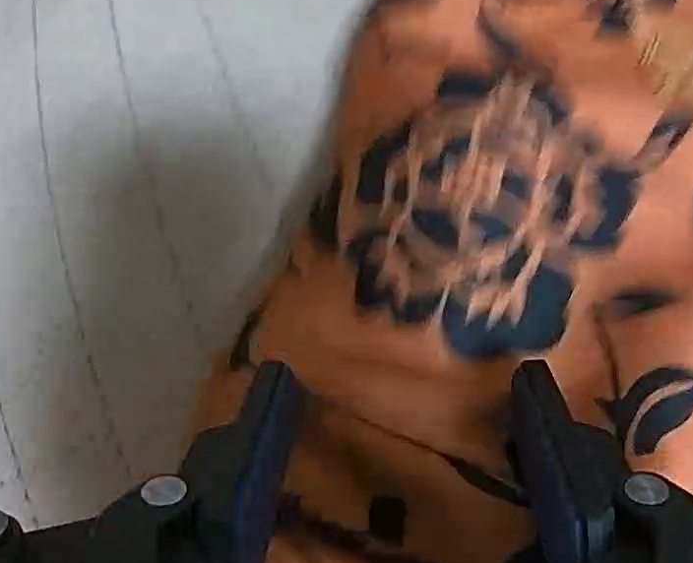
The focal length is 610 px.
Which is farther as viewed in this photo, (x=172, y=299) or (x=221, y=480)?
(x=172, y=299)

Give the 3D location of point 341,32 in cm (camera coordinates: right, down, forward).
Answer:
(-0.3, -8.5, 19.4)

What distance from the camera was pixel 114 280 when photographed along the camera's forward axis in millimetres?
168

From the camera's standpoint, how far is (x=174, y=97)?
0.612 ft

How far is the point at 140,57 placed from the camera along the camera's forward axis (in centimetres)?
19.2

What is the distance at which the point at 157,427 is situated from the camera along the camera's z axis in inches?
6.08

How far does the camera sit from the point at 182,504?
78 millimetres

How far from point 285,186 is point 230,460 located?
10.3 cm

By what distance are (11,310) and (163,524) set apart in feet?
0.398

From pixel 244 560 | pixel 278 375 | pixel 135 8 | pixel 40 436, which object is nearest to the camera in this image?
pixel 244 560

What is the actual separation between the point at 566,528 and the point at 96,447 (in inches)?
4.94

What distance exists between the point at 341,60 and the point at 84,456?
0.144m

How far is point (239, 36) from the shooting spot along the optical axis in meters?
0.194

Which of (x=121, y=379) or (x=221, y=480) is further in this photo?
(x=121, y=379)

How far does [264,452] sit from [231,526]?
0.018 m

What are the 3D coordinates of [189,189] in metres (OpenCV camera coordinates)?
(-0.048, -0.027, 0.176)

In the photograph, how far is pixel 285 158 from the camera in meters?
0.179

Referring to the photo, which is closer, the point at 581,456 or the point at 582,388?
the point at 581,456

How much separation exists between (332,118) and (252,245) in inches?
1.87

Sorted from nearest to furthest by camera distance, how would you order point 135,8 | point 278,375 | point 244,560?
point 244,560 → point 278,375 → point 135,8

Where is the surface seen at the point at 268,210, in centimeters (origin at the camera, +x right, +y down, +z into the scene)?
(-2.3, -2.0, 17.3)

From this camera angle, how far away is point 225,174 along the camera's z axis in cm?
17.7

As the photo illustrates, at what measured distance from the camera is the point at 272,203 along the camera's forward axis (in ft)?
0.571
